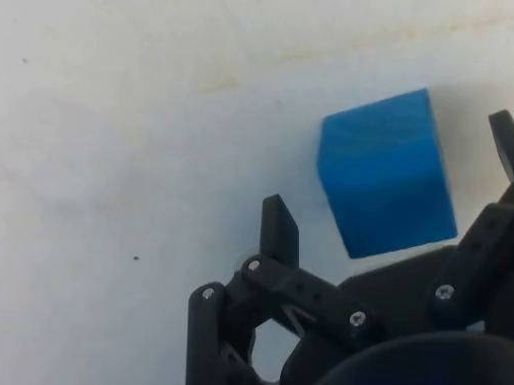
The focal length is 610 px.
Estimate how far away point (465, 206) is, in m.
0.310
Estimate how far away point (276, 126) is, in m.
0.292
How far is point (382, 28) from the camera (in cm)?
26.3
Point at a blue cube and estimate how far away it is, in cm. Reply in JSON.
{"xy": [386, 171], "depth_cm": 24.3}
